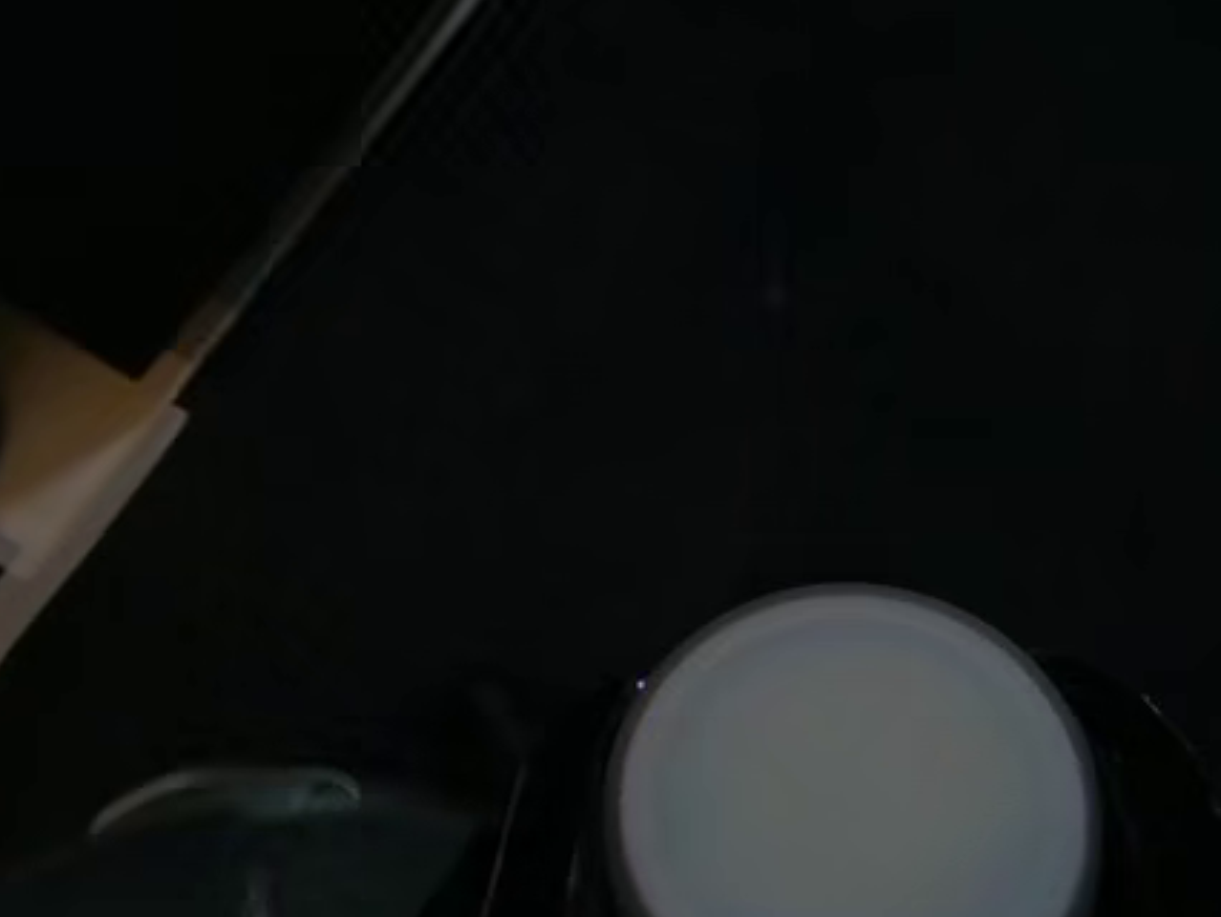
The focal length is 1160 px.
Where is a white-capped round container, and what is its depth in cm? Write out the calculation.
Position in the image: (852, 800)
Edges: (611, 869), (1093, 869)
Size in the image = 1093 − 611 = 482 px
Real size ≈ 3.1 cm
Depth = focal length × real size / size in the image = 1160 × 3.1 / 482 = 7.5 cm
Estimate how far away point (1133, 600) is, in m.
0.657
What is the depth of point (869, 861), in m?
0.074
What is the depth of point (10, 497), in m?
0.663
